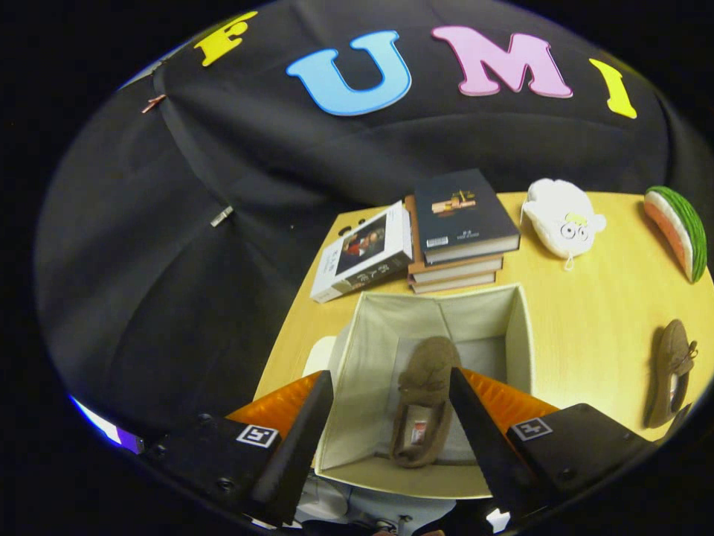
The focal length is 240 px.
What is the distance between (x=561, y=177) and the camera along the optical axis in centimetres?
52.2

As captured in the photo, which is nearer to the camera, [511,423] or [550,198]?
[511,423]

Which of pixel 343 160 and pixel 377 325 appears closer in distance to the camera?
pixel 377 325

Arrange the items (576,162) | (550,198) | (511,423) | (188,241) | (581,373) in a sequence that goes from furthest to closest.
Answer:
1. (188,241)
2. (576,162)
3. (550,198)
4. (581,373)
5. (511,423)

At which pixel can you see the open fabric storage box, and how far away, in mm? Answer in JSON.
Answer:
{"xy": [366, 350], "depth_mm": 279}

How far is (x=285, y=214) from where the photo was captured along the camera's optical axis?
0.872 m

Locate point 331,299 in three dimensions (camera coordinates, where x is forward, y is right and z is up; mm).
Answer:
(534, -58, -79)

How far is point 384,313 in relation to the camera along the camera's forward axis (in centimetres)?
31.0

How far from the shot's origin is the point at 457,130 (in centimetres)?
53.6

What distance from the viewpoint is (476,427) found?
7.9 centimetres

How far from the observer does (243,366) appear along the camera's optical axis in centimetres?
78.3

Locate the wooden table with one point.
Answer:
(600,320)

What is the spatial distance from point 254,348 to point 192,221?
0.591m

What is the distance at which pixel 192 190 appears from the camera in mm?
741

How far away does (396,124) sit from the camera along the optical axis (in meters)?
0.569

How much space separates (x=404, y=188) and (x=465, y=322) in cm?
57.1

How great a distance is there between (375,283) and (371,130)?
49.6cm

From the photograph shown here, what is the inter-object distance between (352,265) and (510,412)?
42.6cm

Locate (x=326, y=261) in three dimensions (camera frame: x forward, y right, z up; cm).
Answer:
(59.3, -7.6, 1.8)
